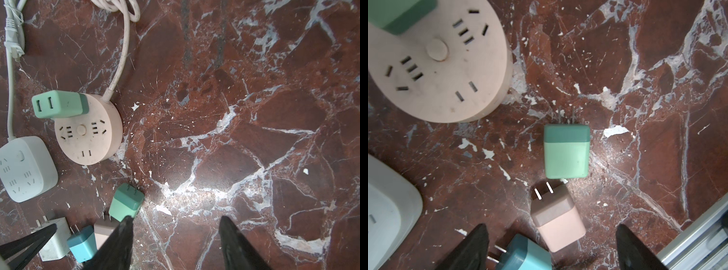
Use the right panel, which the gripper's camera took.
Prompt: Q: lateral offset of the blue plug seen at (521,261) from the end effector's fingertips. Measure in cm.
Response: Around 3.0 centimeters to the left.

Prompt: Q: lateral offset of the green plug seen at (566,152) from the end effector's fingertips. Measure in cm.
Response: Around 1.2 centimeters to the right.

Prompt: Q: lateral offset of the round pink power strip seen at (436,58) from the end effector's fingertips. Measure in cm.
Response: Around 8.6 centimeters to the left.

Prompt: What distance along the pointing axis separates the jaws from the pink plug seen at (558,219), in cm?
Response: Around 4.4 centimeters forward.

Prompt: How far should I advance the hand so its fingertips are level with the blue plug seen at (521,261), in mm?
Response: 29 millimeters along the approach axis.

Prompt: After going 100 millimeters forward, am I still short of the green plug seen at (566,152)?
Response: No

